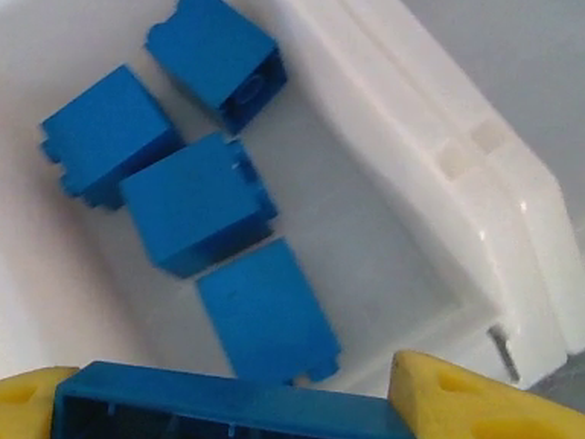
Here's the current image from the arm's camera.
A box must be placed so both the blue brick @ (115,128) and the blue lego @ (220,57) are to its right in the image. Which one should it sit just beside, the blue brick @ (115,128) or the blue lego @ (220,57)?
the blue brick
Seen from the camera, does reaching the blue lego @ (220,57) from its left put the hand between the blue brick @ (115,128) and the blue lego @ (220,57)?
yes
